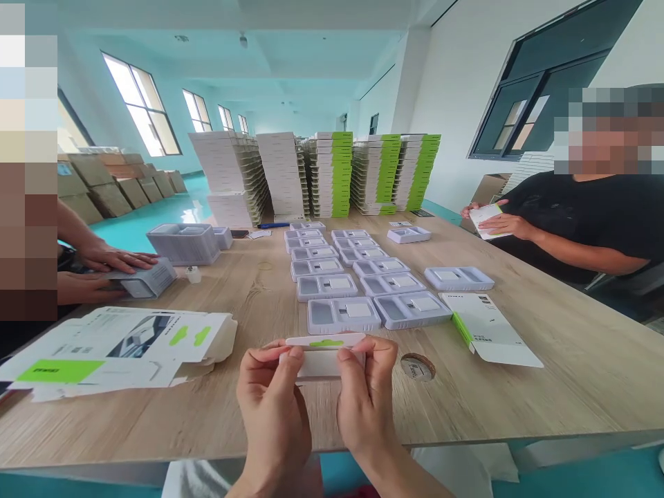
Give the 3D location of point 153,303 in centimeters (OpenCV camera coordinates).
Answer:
(-42.6, 17.2, 50.0)

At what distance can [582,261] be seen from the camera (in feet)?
2.15

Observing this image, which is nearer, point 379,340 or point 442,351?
point 379,340

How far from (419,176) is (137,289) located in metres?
1.24

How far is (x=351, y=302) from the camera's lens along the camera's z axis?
18.84 inches

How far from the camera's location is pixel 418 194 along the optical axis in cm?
115.5

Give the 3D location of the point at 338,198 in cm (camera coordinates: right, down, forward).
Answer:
(2.8, -31.4, 99.3)

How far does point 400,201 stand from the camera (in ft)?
3.86

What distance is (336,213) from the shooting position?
1065mm

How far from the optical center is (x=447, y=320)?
0.46 metres

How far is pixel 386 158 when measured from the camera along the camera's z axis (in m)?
1.01

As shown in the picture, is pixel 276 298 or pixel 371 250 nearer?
pixel 276 298

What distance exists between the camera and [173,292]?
21.01 inches

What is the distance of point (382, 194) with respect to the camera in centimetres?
113.0

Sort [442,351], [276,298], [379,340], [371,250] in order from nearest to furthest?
[379,340] < [442,351] < [276,298] < [371,250]

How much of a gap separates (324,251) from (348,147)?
61.0 centimetres

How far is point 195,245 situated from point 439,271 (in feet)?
2.24

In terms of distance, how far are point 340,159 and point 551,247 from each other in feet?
2.71

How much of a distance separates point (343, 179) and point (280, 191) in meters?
0.29

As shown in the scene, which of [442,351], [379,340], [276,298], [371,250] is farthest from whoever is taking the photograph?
[371,250]

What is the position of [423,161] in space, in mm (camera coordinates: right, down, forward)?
(441, -562, 1038)

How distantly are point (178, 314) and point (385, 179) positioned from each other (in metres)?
1.08
